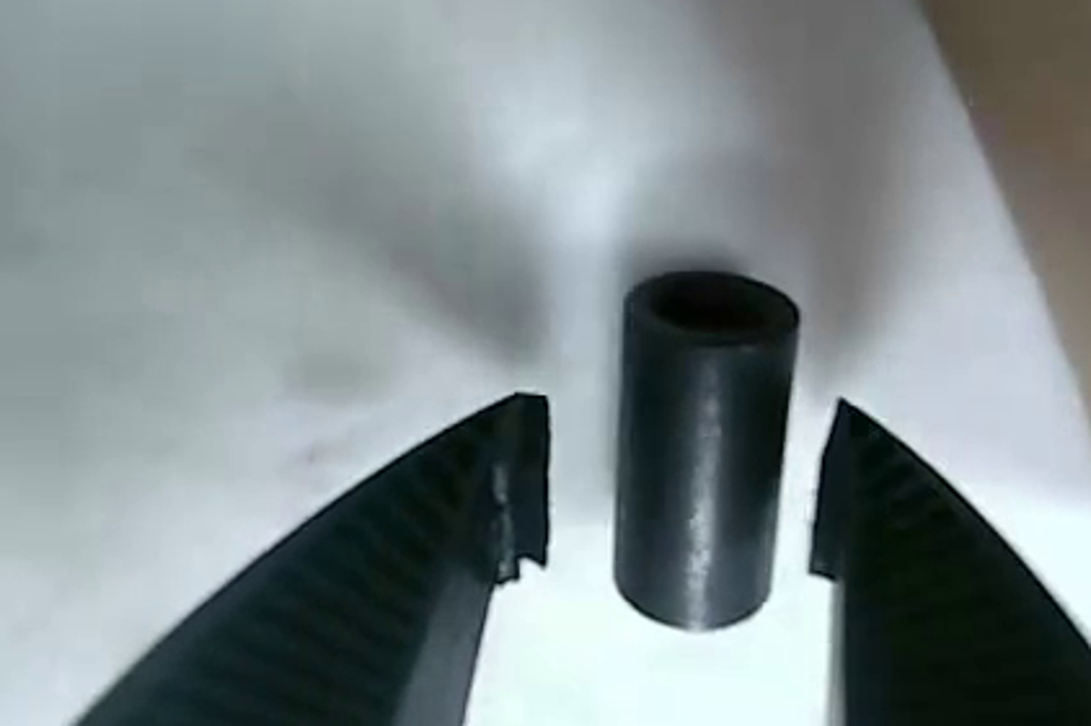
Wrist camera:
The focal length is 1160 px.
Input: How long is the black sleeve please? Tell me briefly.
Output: close to 36 mm
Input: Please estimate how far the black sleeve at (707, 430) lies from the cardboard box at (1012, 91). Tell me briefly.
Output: Around 40 mm, point to point.
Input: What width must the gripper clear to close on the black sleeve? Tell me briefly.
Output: Close to 16 mm.
